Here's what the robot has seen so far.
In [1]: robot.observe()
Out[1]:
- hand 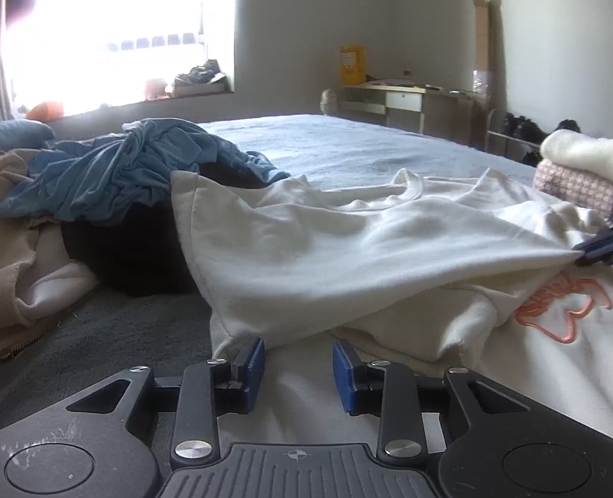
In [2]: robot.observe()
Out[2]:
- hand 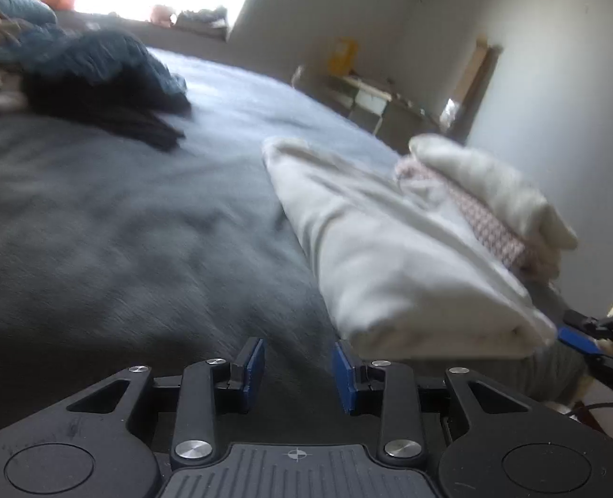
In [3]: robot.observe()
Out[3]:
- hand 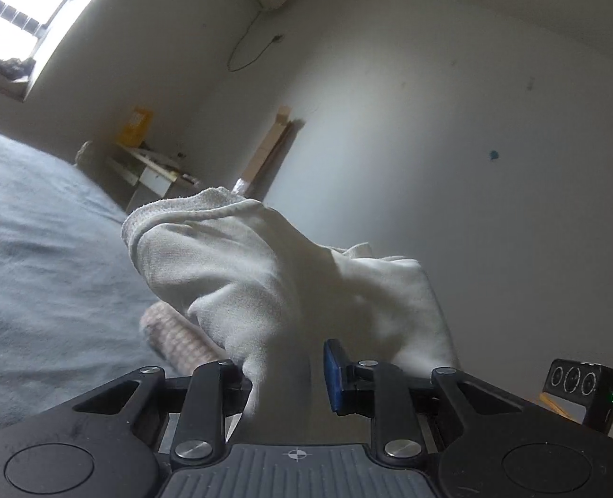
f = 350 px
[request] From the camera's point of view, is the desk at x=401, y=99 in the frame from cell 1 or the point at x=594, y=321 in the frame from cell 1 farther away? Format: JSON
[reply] {"value": "desk at x=401, y=99 in the frame from cell 1"}
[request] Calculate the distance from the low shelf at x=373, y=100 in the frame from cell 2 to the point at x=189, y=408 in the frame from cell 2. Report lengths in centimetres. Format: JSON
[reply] {"value_cm": 206.8}
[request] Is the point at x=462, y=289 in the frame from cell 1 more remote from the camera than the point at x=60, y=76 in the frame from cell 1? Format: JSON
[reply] {"value": false}
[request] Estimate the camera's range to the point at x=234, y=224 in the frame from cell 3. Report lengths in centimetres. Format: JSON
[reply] {"value_cm": 17.3}
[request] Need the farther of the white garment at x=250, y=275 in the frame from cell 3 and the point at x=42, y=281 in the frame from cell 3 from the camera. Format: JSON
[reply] {"value": "point at x=42, y=281 in the frame from cell 3"}
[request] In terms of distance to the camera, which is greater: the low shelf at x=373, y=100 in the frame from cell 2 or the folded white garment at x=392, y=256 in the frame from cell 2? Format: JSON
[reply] {"value": "low shelf"}
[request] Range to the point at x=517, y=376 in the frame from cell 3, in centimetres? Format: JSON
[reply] {"value_cm": 128.9}
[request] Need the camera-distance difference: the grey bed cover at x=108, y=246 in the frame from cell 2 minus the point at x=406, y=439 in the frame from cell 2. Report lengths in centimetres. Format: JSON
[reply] {"value_cm": 13.0}
